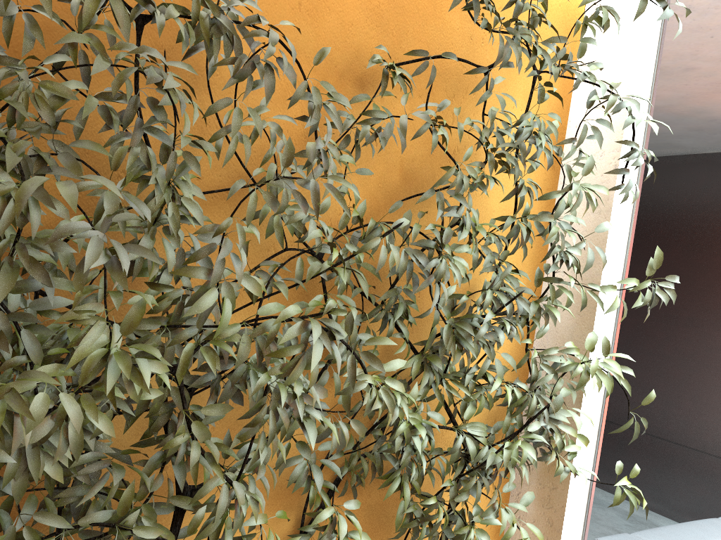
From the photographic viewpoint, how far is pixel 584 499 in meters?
2.23

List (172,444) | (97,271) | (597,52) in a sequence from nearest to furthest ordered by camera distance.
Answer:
(172,444)
(97,271)
(597,52)

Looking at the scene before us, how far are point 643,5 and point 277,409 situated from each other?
1.64 m

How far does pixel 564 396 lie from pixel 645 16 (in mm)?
1353

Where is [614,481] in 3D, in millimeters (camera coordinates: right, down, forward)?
(2224, 1854, 5472)

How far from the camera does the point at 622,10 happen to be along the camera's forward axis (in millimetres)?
2242

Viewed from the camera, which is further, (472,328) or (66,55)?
(472,328)

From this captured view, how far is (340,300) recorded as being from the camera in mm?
1704

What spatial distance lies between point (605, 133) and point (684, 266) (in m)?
3.50

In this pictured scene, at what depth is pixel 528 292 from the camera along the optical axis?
75.0 inches

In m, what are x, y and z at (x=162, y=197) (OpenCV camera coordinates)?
(-0.42, -0.15, 1.33)

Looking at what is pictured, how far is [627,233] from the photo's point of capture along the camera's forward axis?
223 centimetres

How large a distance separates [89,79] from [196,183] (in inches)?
14.8

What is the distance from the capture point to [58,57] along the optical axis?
1248 millimetres

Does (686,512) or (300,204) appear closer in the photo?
(300,204)

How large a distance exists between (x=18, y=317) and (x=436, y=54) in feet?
4.80

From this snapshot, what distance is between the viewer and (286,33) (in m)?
1.72

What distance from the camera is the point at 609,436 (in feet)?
18.3

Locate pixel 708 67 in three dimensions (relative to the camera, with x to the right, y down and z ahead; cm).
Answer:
(191, -112, 343)

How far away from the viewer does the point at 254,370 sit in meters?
1.40

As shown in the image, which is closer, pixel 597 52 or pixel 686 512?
pixel 597 52

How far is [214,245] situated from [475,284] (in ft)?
3.93

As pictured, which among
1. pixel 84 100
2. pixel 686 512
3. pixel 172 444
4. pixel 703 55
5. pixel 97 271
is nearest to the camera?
pixel 172 444
